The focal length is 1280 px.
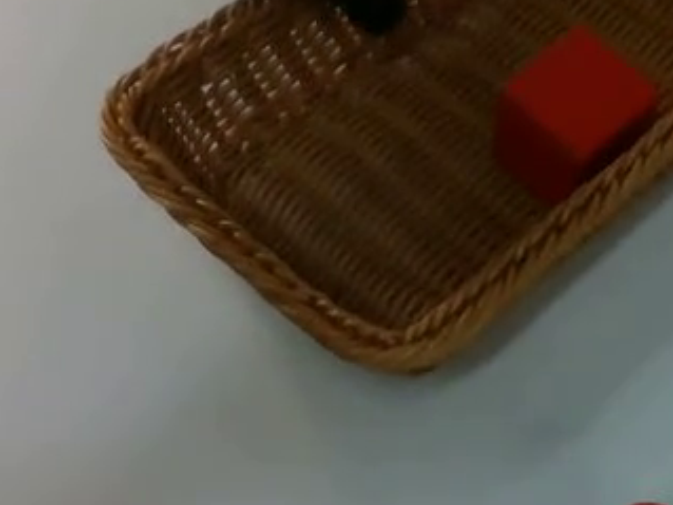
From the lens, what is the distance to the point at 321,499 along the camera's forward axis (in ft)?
1.662

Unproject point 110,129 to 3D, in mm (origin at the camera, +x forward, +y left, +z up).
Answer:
(544, 91, 49)

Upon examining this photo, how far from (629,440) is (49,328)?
0.251m

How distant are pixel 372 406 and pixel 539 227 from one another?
10.4cm

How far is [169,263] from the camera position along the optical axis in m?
0.581

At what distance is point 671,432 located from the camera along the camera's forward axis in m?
0.508

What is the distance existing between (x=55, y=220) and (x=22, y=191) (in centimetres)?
2.4

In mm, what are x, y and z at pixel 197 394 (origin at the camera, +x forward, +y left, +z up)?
(541, 58, -59)

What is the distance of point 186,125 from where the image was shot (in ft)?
1.887

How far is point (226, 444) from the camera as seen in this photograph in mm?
525

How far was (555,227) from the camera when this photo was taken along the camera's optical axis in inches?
19.33

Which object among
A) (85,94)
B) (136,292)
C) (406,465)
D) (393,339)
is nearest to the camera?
(393,339)

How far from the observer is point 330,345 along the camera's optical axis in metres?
0.477

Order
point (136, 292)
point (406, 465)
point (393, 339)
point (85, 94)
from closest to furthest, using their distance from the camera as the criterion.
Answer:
point (393, 339), point (406, 465), point (136, 292), point (85, 94)

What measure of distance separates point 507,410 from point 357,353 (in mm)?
84

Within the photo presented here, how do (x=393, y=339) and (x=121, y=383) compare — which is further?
(x=121, y=383)

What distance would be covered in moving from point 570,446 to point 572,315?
0.063 metres

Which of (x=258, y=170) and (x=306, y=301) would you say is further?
(x=258, y=170)

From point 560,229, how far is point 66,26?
0.299m

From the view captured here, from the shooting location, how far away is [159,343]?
557 millimetres

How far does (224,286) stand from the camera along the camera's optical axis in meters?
0.571

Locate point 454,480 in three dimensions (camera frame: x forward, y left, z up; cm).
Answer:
(50.5, -4.7, -9.1)
